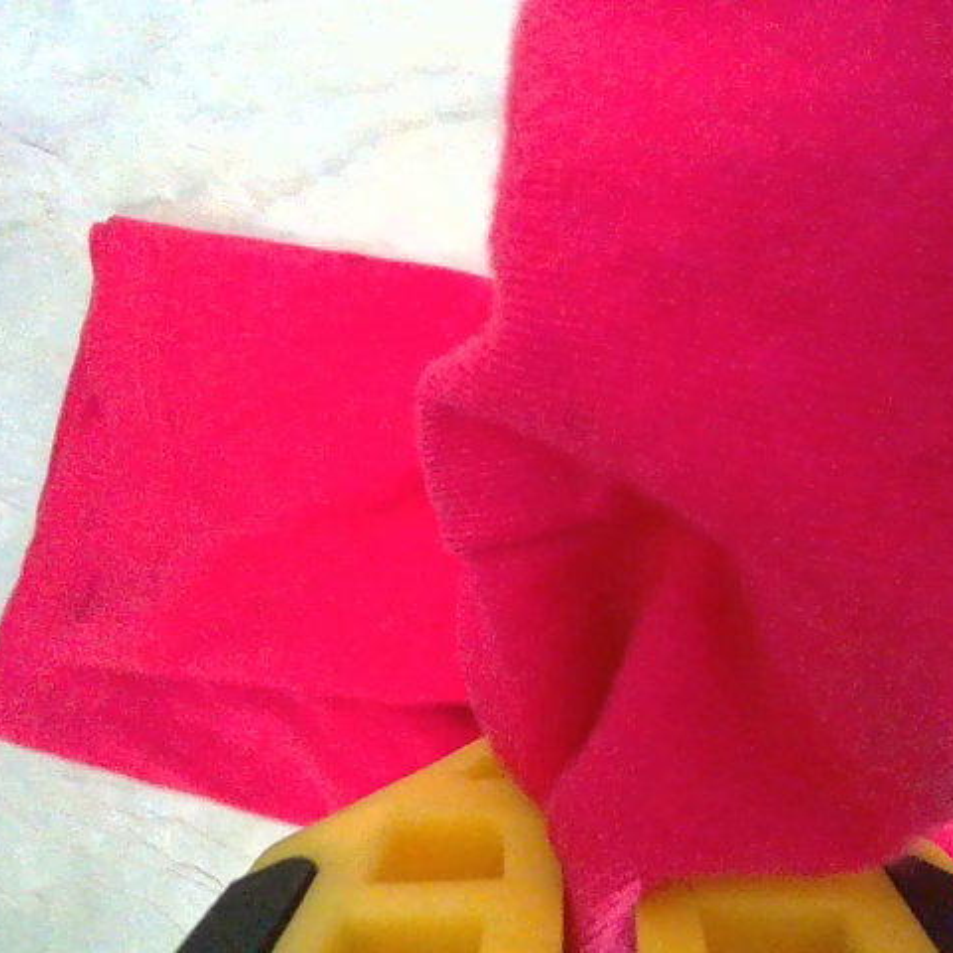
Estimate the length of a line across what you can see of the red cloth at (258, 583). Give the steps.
Actual size: about 18.1 cm
Edge pixels: (206, 795), (341, 255)
Size in the image = sqrt((341 - 206)^2 + (795 - 255)^2) = 557 px
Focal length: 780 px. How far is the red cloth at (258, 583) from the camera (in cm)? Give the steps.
Depth = focal length * actual size / size in the image = 780 * 18.1 / 557 = 25.3 cm
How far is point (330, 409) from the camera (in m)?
0.245
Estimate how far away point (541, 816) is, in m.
0.071
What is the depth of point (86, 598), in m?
0.255
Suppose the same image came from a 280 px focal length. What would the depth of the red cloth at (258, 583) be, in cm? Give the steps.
Depth = focal length * actual size / size in the image = 280 * 18.1 / 557 = 9.1 cm
